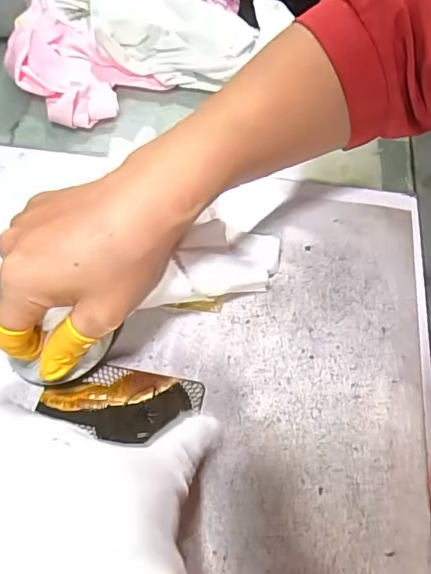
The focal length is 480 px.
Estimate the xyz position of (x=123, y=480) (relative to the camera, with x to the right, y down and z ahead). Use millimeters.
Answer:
(-33, 70, 169)

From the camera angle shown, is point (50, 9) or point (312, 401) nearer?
point (312, 401)

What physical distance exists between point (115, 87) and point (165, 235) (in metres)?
0.263

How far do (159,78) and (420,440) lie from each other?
1.160ft

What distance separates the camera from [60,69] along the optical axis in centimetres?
42.0

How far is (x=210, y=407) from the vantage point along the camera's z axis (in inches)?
10.06

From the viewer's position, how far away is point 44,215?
22.8 centimetres

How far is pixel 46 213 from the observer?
0.751 ft

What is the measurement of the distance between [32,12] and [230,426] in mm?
412

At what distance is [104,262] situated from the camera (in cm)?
21.7

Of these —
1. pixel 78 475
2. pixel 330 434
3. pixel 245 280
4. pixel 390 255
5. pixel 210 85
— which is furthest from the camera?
pixel 210 85

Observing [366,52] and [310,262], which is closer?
[366,52]

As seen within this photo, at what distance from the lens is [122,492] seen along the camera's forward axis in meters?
0.162

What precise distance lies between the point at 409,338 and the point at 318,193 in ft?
0.416

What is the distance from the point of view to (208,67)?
417 mm

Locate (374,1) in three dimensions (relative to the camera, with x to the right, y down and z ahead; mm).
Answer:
(81, -145, 250)

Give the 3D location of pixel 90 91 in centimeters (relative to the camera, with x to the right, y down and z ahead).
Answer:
(-10.0, -15.6, 39.4)

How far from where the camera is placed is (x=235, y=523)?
221 millimetres

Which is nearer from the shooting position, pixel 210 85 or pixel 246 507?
pixel 246 507

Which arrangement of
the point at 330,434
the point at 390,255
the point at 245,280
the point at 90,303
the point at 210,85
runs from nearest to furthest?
1. the point at 90,303
2. the point at 330,434
3. the point at 245,280
4. the point at 390,255
5. the point at 210,85

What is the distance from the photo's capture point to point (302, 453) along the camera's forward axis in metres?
0.240

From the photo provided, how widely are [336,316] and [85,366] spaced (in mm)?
148

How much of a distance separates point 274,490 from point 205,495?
3.4cm
